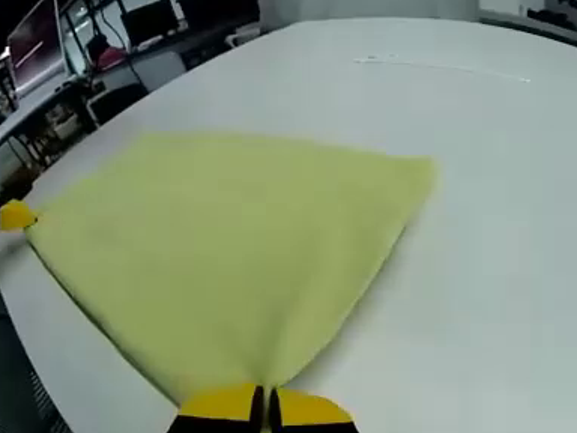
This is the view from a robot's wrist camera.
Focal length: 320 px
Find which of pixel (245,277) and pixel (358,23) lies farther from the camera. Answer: pixel (358,23)
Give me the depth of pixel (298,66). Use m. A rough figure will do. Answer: roughly 0.52 metres
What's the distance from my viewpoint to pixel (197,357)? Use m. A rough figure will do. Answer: roughly 0.14 metres
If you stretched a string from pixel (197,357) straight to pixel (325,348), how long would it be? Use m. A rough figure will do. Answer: roughly 0.06 metres
